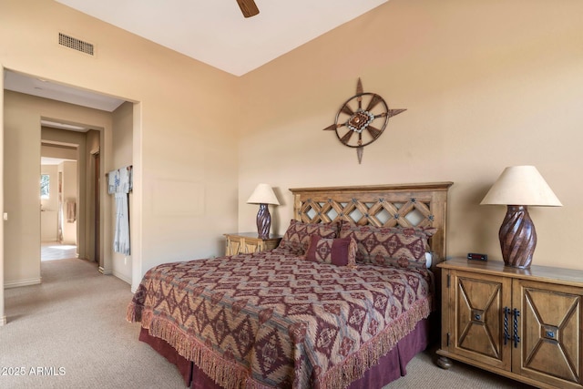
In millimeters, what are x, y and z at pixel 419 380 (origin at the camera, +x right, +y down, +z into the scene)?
(914, 1327, 2027)

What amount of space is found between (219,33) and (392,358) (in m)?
4.03

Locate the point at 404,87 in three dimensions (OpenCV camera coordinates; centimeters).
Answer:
(118, -111, 296)

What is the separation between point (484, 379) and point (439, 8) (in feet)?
10.5

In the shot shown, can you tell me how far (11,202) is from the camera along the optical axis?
4.39m

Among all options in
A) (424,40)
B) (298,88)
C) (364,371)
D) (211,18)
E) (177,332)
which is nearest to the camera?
(364,371)

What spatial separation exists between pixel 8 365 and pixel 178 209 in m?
2.29

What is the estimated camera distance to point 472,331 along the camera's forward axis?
2.04m

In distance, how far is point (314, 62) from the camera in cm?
381

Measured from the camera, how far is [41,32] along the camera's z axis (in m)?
3.02

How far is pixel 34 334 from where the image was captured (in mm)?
2711

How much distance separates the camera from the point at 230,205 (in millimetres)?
4797

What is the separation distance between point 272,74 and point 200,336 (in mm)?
3797

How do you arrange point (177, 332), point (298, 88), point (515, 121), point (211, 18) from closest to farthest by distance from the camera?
point (177, 332)
point (515, 121)
point (211, 18)
point (298, 88)

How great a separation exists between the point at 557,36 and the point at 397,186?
1640 millimetres

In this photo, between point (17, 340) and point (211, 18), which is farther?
point (211, 18)

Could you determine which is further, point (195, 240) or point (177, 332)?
point (195, 240)

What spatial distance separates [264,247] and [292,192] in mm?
850

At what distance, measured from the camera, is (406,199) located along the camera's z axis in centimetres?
285

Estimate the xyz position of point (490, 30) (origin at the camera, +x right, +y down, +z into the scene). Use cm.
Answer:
(173, -142, 246)

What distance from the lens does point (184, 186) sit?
4211mm

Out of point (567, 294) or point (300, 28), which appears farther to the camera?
point (300, 28)

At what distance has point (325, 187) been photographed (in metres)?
3.55
